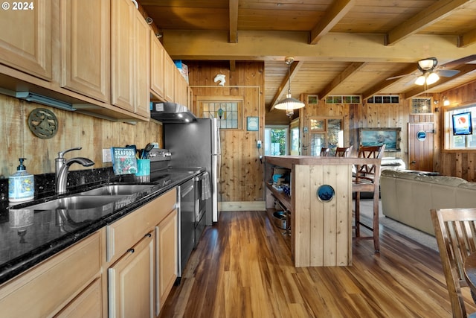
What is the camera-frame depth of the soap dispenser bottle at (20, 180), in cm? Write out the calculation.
Opposite edges: (21, 157), (21, 202)
Real span across the line of sight ≈ 21.6 cm
Span in pixels = 202 - 157 = 45 px
Focal length ≈ 210 px
Depth = focal length * real span / span in pixels = 210 * 21.6 / 45 = 100.8 cm
